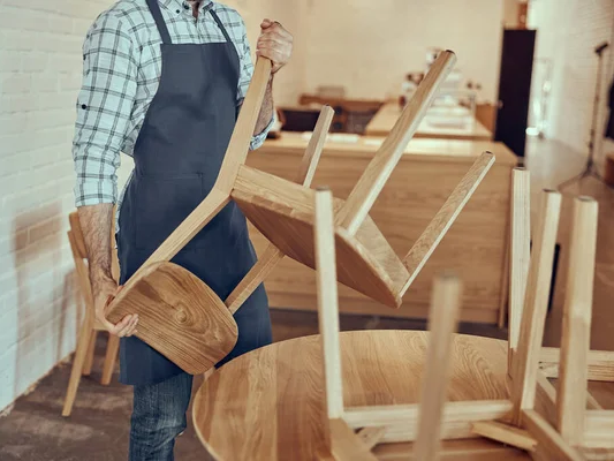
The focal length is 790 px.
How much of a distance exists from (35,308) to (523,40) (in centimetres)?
720

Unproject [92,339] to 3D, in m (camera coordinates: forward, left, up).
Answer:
(3.42, 0.93, -0.47)

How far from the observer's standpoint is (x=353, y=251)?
1.06 m

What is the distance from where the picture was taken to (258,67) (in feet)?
4.66

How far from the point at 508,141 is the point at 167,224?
8082 mm

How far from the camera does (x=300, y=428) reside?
1223 millimetres

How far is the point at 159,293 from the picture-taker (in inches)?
54.0

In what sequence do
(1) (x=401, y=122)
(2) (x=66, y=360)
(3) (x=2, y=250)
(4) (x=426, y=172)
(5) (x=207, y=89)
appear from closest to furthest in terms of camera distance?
(1) (x=401, y=122) → (5) (x=207, y=89) → (3) (x=2, y=250) → (2) (x=66, y=360) → (4) (x=426, y=172)

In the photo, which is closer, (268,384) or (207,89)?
(268,384)

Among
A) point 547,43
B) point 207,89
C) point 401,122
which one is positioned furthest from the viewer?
point 547,43

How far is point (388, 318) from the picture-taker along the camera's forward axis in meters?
4.42

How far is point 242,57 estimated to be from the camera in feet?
6.30

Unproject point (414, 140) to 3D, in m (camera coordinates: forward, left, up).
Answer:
(4.91, -0.66, 0.56)

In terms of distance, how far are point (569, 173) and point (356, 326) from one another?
265 inches

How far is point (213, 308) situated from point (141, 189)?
41 cm

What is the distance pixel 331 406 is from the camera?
3.56ft

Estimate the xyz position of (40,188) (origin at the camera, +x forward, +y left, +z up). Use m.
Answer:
(3.13, 1.06, 0.17)

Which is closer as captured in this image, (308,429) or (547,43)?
(308,429)

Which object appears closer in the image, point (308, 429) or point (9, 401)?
point (308, 429)

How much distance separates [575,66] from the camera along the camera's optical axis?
1320cm

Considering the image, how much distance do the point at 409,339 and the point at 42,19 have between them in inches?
83.0

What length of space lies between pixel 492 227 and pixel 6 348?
250 cm

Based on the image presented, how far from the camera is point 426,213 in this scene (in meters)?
4.24
